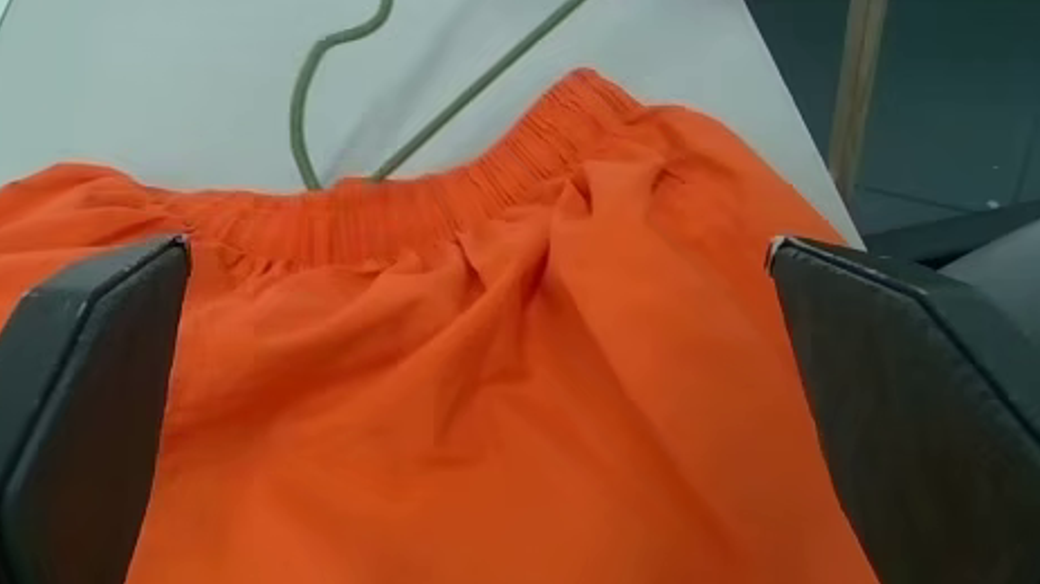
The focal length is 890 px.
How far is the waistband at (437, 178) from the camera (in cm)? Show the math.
Actual span ≈ 14.5 cm
Edge pixels: (219, 244), (634, 120)
Span in pixels = √((634 - 219)² + (244 - 120)²) = 433 px
Distance from the camera = focal length · actual span / span in pixels = 890 · 14.5 / 433 = 29.8 cm
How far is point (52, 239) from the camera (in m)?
0.308
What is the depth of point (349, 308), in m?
0.259
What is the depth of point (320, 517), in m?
0.234
